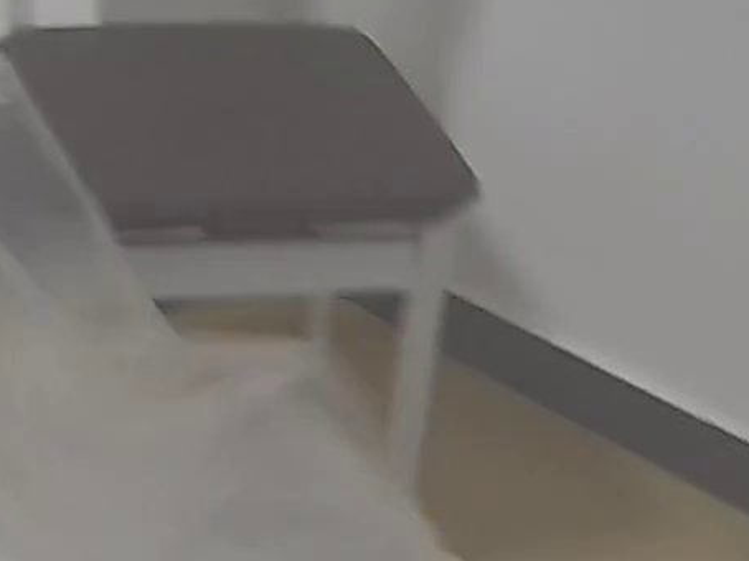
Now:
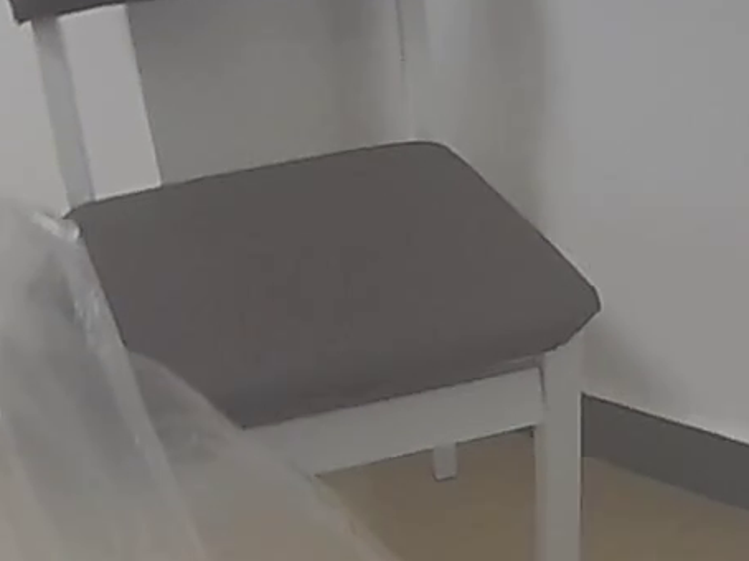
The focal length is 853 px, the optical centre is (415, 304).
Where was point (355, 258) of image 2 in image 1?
[266, 114]
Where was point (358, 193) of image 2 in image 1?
[278, 62]
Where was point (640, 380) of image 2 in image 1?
[502, 284]
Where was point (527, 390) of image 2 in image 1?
[402, 259]
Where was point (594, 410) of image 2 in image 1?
[454, 304]
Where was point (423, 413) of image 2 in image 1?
[303, 258]
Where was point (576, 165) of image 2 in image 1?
[482, 79]
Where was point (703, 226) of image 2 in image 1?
[586, 156]
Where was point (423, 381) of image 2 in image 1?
[308, 228]
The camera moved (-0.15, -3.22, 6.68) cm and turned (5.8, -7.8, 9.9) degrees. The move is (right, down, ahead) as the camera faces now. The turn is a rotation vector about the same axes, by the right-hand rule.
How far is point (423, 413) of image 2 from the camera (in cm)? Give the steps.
Same point in image 1: (303, 258)
Lens distortion: small
Without the rotation = (303, 258) rotated by (-5.8, 7.8, -9.9) degrees = (421, 354)
Disparity in y = 354 − 413 = -59 px
Pixels from centre = 354 − 304 = 50 px
Depth = (focal length × move down − pixels from centre × move ahead) / disparity = (853 × (-3.22) − 50 × 6.68) / (-59) = (-2746.66 − 334) / (-59) = -3080.66 / (-59) = 52.2 cm
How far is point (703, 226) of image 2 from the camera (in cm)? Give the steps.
Same point in image 1: (586, 156)
Lens distortion: too large to triangulate
Depth ≈ 83.0 cm
